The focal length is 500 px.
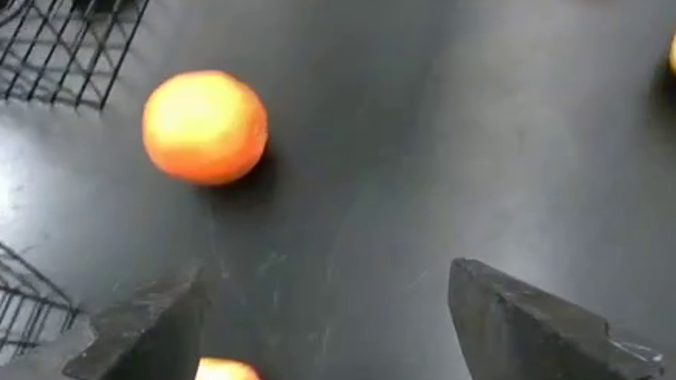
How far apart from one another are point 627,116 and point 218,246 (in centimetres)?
26.1

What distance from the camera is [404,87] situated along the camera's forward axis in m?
0.346

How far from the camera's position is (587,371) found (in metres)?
0.068

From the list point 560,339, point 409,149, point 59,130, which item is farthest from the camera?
point 59,130

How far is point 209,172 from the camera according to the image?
297mm

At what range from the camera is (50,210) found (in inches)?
13.66

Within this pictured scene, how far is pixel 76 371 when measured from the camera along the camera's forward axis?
0.187 feet

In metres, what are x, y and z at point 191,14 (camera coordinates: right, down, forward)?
(-0.122, -0.145, 0.404)

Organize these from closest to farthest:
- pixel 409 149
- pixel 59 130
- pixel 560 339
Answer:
pixel 560 339 < pixel 409 149 < pixel 59 130

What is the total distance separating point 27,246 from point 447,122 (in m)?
0.305

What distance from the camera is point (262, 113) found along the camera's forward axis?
1.018 feet

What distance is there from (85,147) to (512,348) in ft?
1.188

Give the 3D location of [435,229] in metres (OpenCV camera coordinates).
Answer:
(0.057, 0.023, 0.304)

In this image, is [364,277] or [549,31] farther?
[549,31]

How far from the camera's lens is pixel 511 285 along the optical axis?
0.308 ft

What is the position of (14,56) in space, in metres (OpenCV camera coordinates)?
(-0.287, -0.119, 0.414)

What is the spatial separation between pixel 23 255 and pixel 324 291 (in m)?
0.219

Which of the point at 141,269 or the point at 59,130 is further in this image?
the point at 59,130

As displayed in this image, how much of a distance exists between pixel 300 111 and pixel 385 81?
62 mm

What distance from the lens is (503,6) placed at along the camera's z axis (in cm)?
36.1

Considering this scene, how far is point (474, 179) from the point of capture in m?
0.313

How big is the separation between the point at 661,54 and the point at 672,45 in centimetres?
2.3

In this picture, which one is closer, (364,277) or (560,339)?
(560,339)
